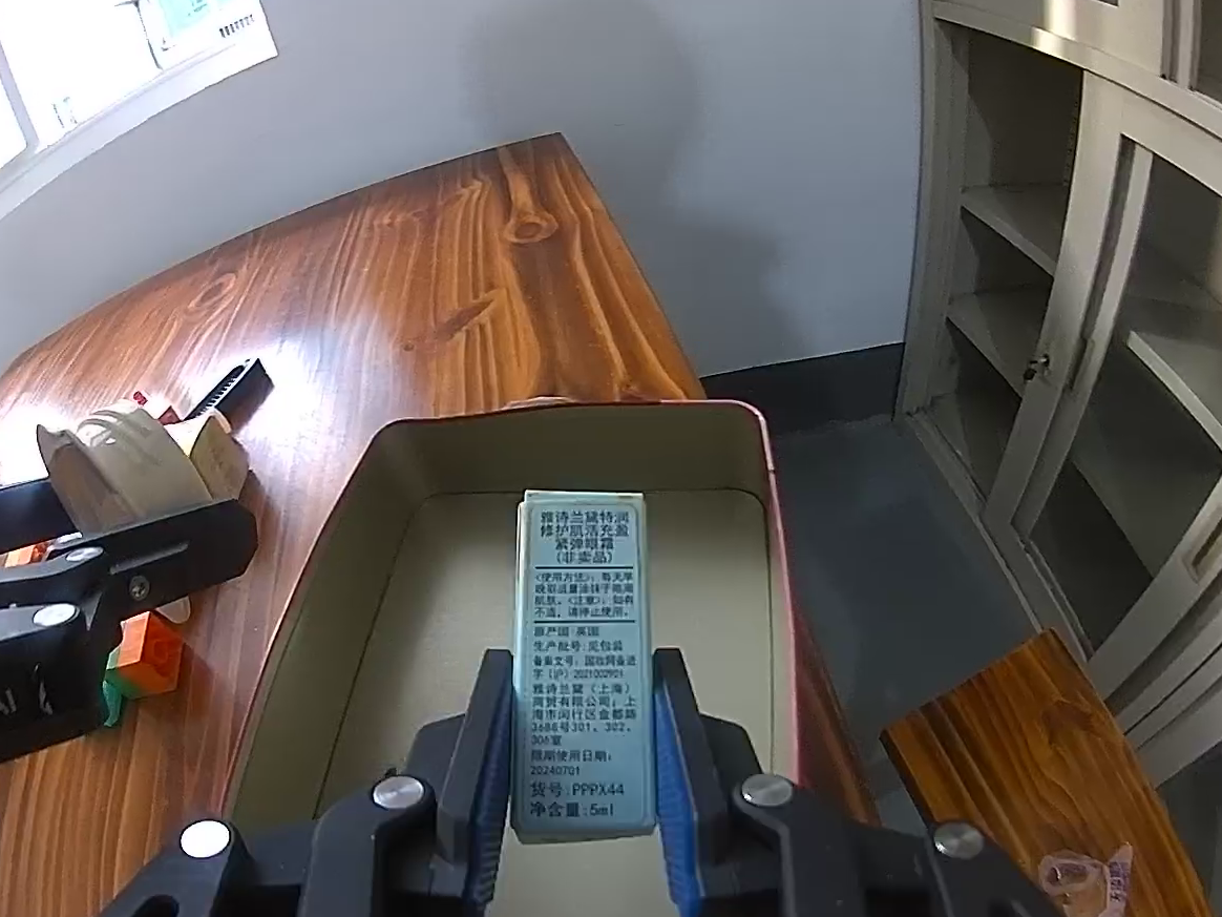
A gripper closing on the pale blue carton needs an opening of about 1 in.
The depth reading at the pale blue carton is 4 in.
